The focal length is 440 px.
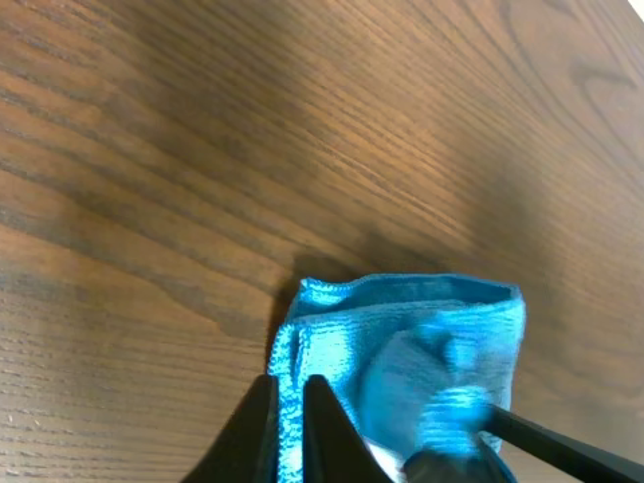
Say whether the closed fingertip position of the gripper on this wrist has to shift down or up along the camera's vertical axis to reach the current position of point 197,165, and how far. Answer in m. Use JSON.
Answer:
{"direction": "up", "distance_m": 0.064}

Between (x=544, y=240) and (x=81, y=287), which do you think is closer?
(x=81, y=287)

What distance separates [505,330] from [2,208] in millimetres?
215

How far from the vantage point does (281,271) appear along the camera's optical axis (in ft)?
0.644

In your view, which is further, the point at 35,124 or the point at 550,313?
the point at 550,313

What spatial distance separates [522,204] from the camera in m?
0.308

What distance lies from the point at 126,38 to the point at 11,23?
3.6cm

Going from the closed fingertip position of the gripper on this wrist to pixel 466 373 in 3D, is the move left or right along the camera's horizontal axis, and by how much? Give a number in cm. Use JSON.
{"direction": "right", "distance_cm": 7.0}

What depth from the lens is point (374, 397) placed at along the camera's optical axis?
0.554 ft

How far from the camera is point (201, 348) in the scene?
175mm

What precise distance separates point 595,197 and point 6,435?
41.4 cm

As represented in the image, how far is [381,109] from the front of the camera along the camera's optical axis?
230mm

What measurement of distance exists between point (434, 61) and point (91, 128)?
0.190 metres

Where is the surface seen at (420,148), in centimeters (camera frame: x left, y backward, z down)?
(-5.4, -24.8, -5.2)

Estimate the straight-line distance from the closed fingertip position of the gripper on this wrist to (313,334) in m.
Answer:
0.080

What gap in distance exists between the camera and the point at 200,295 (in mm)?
174

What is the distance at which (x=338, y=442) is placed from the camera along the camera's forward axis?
0.064 metres

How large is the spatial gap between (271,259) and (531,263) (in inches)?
8.26

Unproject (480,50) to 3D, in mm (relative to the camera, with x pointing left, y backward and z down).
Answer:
(-98, -278, -119)

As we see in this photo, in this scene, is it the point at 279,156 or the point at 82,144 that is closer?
the point at 82,144

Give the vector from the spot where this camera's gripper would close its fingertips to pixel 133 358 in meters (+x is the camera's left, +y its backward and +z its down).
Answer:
(0.063, -0.064, 0.010)

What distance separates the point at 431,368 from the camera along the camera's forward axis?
168mm

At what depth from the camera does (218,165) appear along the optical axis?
0.177m

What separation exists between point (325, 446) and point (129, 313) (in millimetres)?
119

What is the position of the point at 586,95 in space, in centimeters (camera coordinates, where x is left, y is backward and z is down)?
(-20.9, -35.9, -11.5)

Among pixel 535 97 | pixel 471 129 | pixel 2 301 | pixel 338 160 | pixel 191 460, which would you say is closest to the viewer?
pixel 2 301

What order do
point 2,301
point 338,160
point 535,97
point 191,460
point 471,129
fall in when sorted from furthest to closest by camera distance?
point 535,97 → point 471,129 → point 338,160 → point 191,460 → point 2,301
